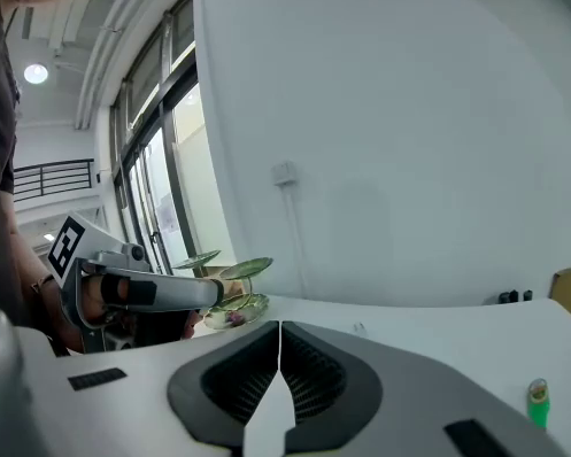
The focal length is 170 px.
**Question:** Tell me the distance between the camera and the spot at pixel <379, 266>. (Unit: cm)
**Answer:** It's about 57.8 cm away.

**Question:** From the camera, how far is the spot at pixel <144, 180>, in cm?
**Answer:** Depth: 192.8 cm.

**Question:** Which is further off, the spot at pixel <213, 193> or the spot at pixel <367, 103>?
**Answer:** Looks like the spot at pixel <213, 193>.

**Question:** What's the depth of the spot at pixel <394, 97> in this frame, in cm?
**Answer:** About 44.6 cm.

